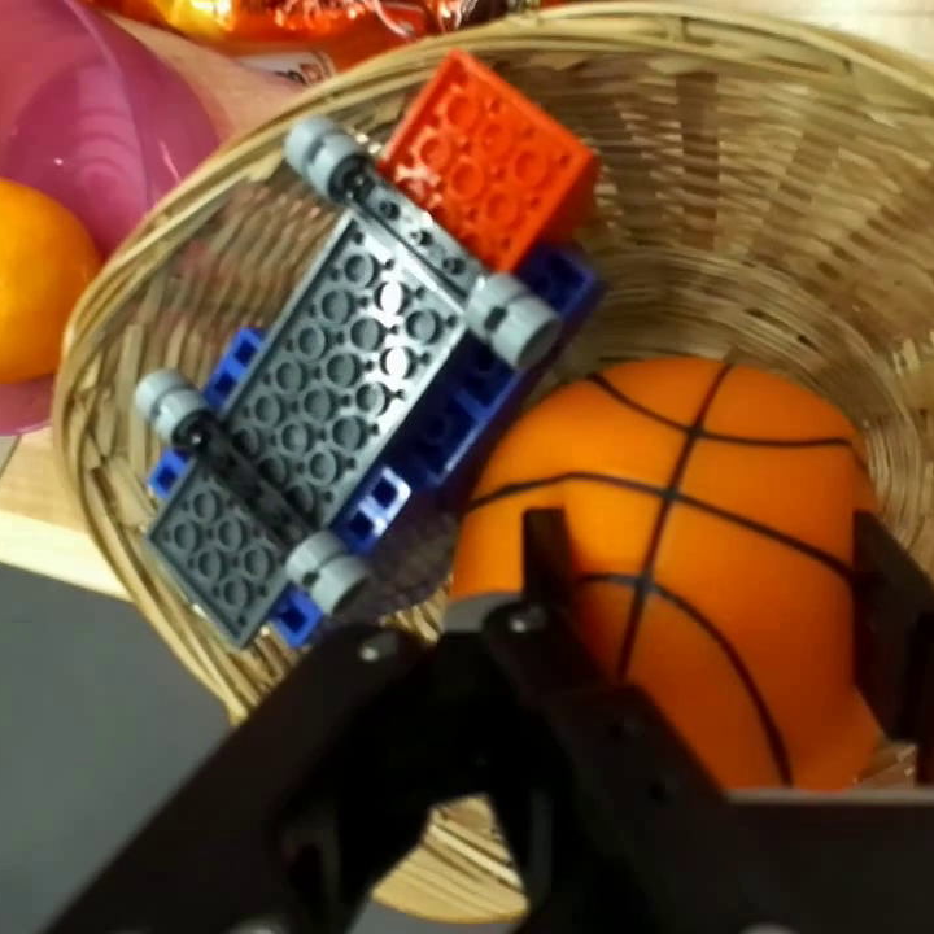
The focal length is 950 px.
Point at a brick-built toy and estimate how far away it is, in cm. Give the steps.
Location: (343, 419)
Opposite edges: (210, 619), (521, 97)
Apparent size = √((521 − 210)² + (619 − 97)²) = 608 px
Physical size ≈ 10.5 cm
Depth = focal length × physical size / apparent size = 950 × 10.5 / 608 = 16.4 cm
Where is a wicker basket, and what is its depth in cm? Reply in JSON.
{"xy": [868, 235], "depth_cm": 17.4}
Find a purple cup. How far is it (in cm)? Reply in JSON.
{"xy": [8, 88], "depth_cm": 26.5}
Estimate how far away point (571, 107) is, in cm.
16.6
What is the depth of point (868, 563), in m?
0.148
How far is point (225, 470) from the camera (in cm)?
16.5
